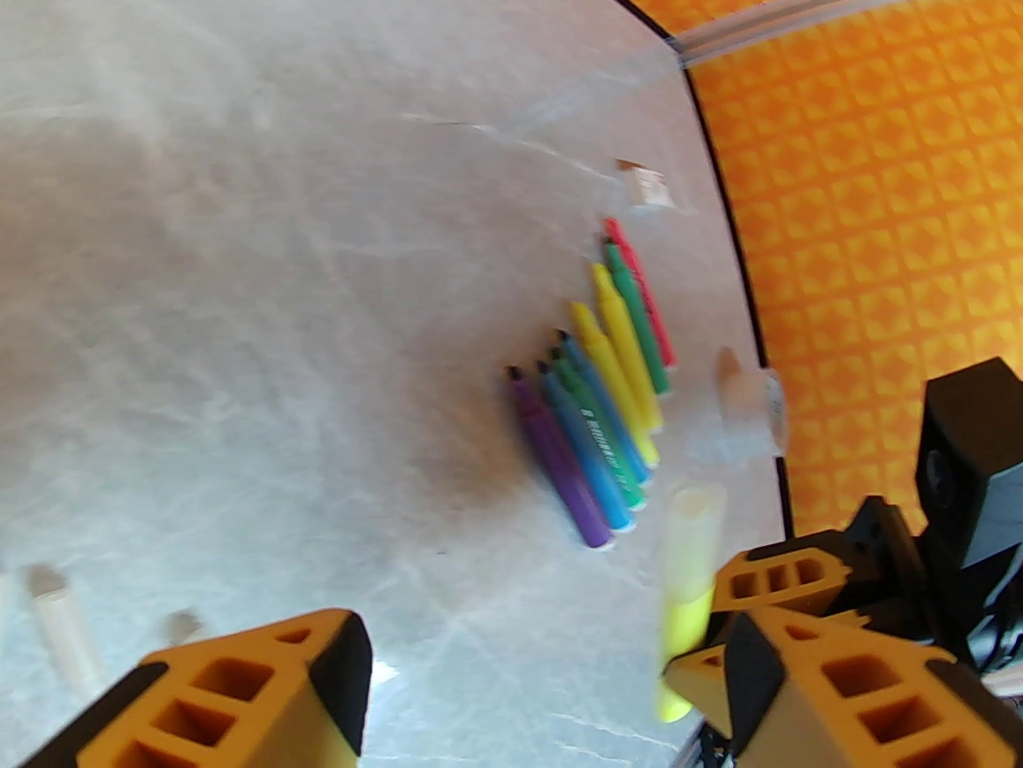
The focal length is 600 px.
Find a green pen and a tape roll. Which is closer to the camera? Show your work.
Green pen: at (626, 285), depth ≈ 40.3 cm
Tape roll: at (755, 420), depth ≈ 53.0 cm
Comparison: 40.3 < 53.0
Closer to the camera: green pen
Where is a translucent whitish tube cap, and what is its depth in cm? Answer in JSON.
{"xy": [697, 511], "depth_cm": 13.5}
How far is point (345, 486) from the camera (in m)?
0.212
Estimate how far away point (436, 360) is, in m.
0.265
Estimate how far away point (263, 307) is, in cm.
19.8
